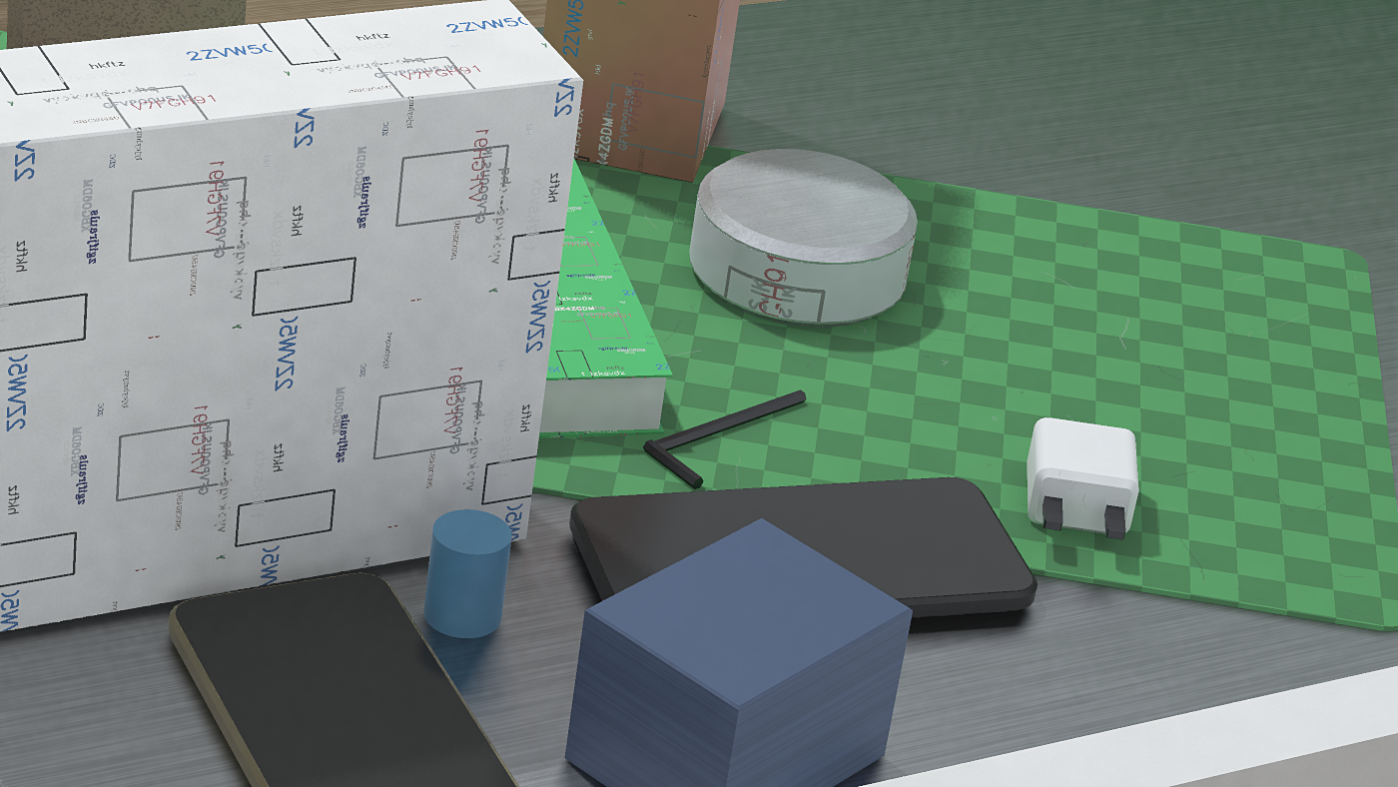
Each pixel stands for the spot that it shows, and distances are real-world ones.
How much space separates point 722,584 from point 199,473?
0.171m

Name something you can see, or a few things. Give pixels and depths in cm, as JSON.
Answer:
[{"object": "box", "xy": [738, 671], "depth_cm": 107.4}, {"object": "phone", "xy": [851, 523], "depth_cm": 123.8}]

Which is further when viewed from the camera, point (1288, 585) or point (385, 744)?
point (1288, 585)

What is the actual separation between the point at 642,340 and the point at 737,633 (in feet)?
0.731

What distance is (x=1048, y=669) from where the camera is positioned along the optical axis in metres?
1.197

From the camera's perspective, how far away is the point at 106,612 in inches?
45.36

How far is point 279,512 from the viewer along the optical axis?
3.815ft

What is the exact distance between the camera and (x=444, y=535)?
1159 mm

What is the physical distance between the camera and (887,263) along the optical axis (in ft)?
4.458

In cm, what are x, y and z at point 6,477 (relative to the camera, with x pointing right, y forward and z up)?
(-21.3, 110.6, -2.6)

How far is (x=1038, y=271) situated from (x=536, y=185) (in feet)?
1.115

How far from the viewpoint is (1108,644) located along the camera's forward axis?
1.214 metres

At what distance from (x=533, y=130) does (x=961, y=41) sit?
0.504 meters

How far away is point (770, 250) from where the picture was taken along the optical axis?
4.414 feet

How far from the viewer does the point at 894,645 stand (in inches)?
43.92

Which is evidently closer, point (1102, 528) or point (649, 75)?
point (1102, 528)

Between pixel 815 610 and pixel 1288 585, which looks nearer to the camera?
pixel 815 610

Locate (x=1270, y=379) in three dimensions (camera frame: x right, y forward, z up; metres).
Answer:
(0.219, 1.376, 0.006)
